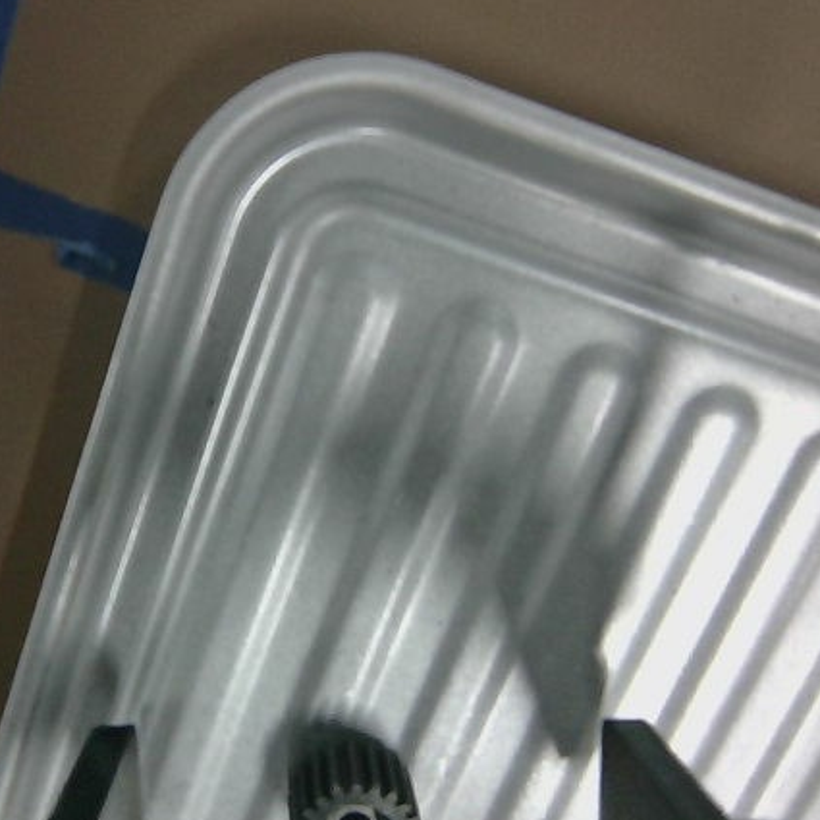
**Question:** The ribbed metal tray near <502, 433> — how much sideways and how much up or down to line up? Round it. Answer in a sentence.
**Answer:** The planar move that aligns the end effector with the ribbed metal tray near <502, 433> is 2 cm right and 6 cm up.

**Question:** Quick one: depth of the ribbed metal tray near <502, 433>? Round it. Answer in a sentence.
**Answer:** In this image, the depth of the ribbed metal tray near <502, 433> is roughly 14 cm.

